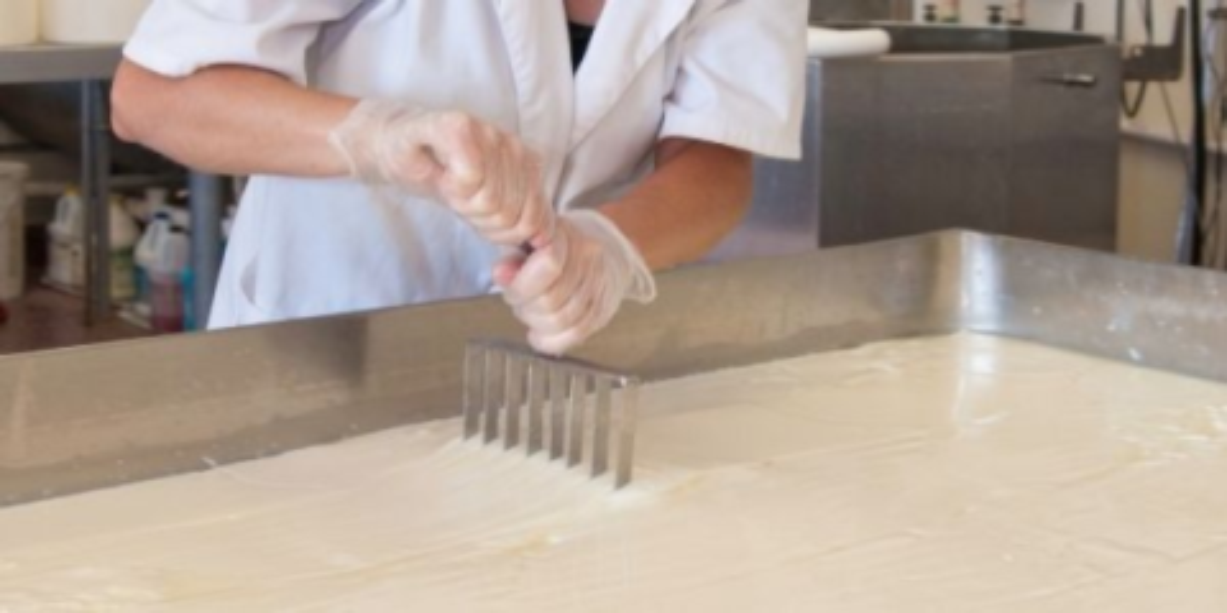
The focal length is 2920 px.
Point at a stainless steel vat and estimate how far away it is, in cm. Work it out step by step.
Location: (952, 141)
Edge pixels: (757, 182), (1115, 111)
Size in the image = √((1115 - 757)² + (182 - 111)²) = 365 px
Real size ≈ 54.6 cm
Depth = focal length · real size / size in the image = 2920 · 54.6 / 365 = 436.8 cm
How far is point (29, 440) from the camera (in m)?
2.722
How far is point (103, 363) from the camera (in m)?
2.755
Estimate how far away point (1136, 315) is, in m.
3.245
